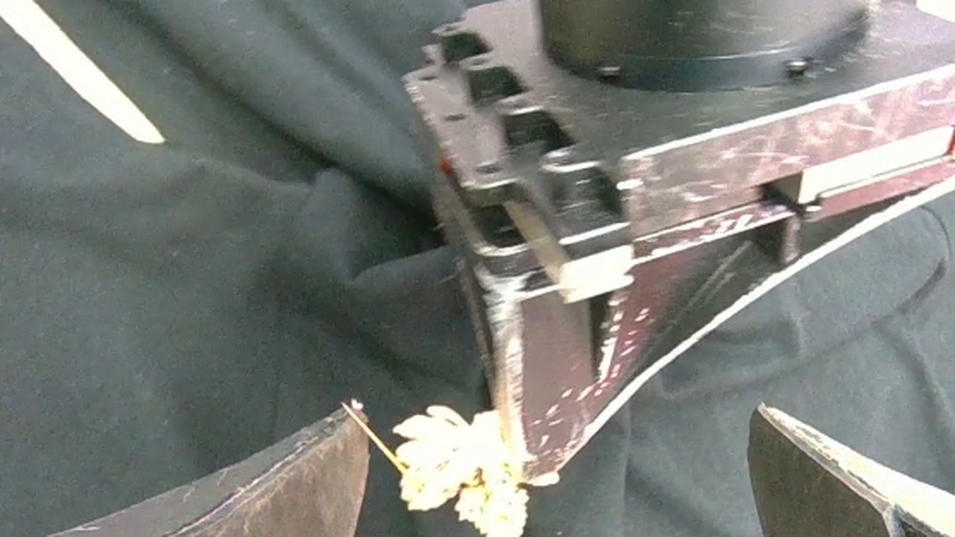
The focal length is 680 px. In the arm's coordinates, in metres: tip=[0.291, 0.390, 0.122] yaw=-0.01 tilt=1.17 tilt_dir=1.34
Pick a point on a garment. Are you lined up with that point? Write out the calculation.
Garment: pixel (227, 280)
Going straight down, the gripper lands at: (543, 427)
Offset right in the picture ~ -0.068 m
Offset up in the picture ~ 0.050 m
Picture right, in the arm's axes = (cos(yaw), sin(yaw)) = (cos(-0.01), sin(-0.01)) = (1.000, -0.010)
Picture up, in the arm's axes = (-sin(yaw), cos(yaw)) = (0.010, 1.000)
Move = offset right * picture right + offset up * picture up = -0.068 * (1.000, -0.010) + 0.050 * (0.010, 1.000) = (-0.068, 0.051) m
New position = tip + move = (0.291, 0.390) + (-0.068, 0.051) = (0.223, 0.441) m
Length of the move = sqrt((-0.068)**2 + 0.051**2) = 0.085 m
Lined up (within 0.02 m)? 0.085 >= 0.02, so no
